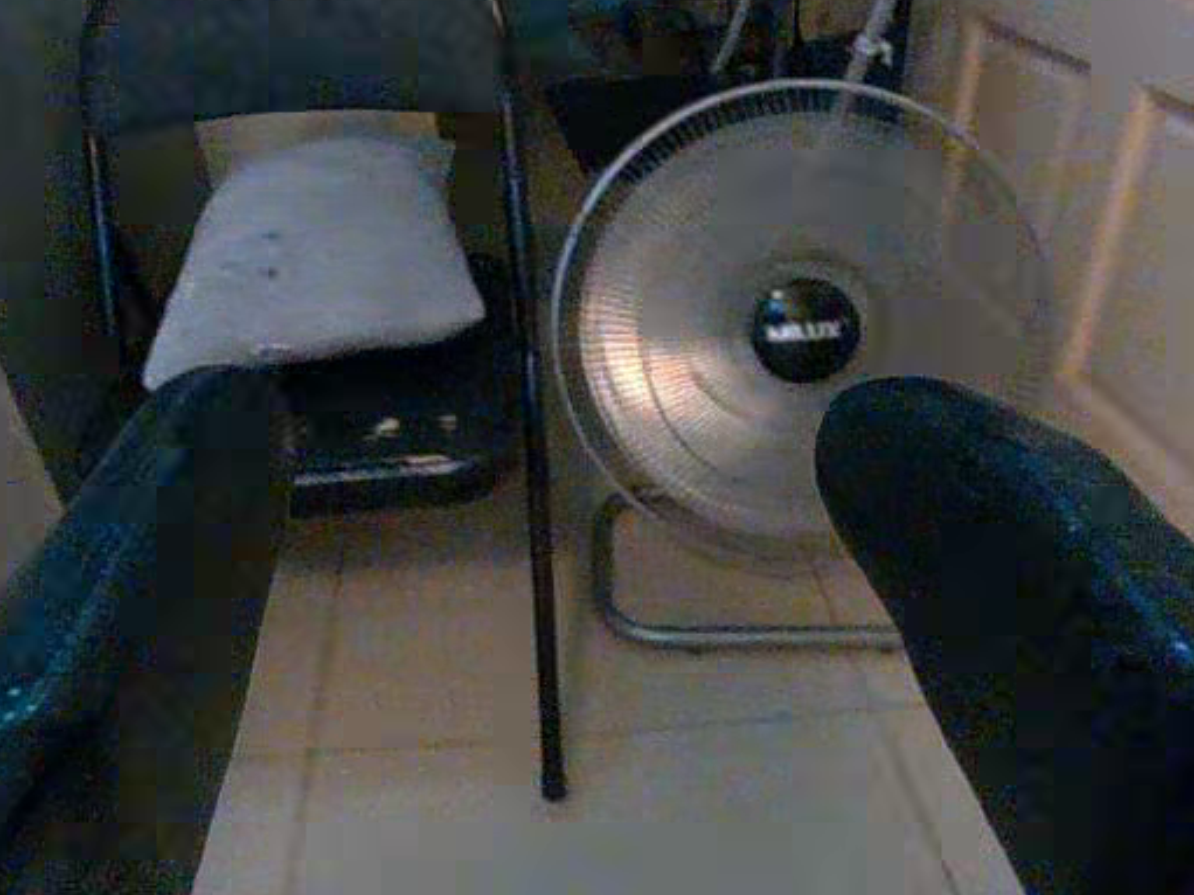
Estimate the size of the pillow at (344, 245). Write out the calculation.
Actual size: about 24.2 cm
Opposite edges: (180, 273), (452, 228)
Size in the image = sqrt((452 - 180)^2 + (273 - 228)^2) = 276 px
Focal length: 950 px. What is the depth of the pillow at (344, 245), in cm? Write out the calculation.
Depth = focal length * actual size / size in the image = 950 * 24.2 / 276 = 83.3 cm
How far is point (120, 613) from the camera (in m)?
0.064
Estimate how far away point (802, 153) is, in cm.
87.4
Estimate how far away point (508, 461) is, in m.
0.747
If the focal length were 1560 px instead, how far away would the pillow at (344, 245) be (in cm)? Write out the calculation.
Depth = focal length * actual size / size in the image = 1560 * 24.2 / 276 = 136.8 cm
